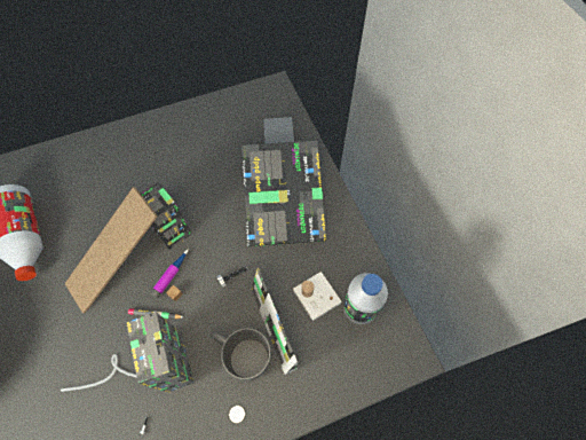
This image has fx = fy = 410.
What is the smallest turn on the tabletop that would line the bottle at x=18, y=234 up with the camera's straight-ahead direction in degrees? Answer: about 25 deg
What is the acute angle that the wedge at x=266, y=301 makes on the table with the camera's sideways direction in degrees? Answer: about 67 deg
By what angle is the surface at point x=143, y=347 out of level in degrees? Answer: about 0 deg
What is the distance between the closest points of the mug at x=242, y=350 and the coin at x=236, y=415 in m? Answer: about 0.041 metres
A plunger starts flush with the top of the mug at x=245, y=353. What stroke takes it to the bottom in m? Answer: about 0.056 metres
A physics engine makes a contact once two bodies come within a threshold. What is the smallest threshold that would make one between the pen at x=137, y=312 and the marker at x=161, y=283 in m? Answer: about 0.022 metres
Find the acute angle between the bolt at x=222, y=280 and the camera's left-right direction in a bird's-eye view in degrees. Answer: about 30 deg
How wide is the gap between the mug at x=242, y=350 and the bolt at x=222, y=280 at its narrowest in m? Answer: about 0.083 metres
